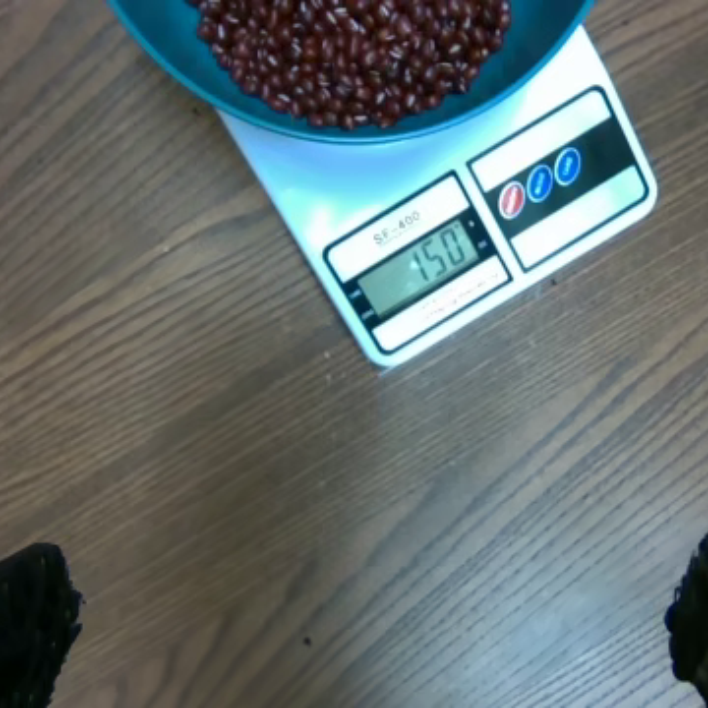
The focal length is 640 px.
**Question:** Is the display at x=439, y=256 still farther away than 400 millimeters along the line the tool tip is pointing? True or false?
**Answer:** false

**Question:** Sideways distance, fingertips to the scale at x=439, y=217 in millimeters? Just the number. Count left as positive.
**Answer:** -23

**Question:** on the wrist cam picture how far up or down is the scale at x=439, y=217 from where the fingers aim
Answer in millimeters. Just the number. Use signs: + is up.
**Answer:** 3

